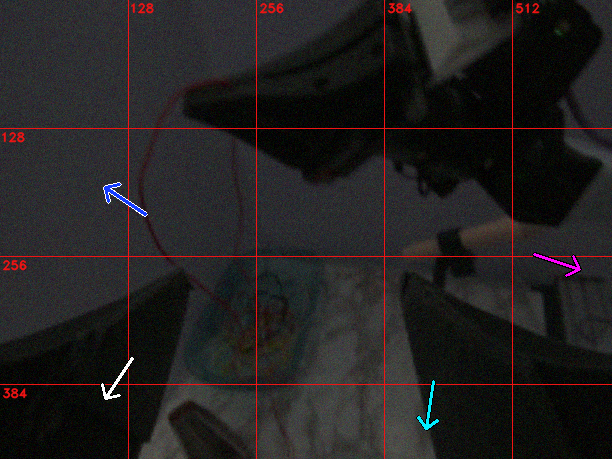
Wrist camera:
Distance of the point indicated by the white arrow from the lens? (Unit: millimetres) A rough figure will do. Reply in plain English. The depth is 90 mm.
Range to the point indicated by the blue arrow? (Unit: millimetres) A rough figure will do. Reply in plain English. Around 604 mm.
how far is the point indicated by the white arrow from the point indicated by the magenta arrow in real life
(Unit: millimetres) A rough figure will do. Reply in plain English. 972 mm
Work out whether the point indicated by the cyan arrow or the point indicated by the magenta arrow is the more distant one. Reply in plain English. Looks like the point indicated by the magenta arrow.
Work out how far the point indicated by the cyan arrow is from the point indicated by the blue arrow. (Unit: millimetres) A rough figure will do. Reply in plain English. Roughly 679 mm.
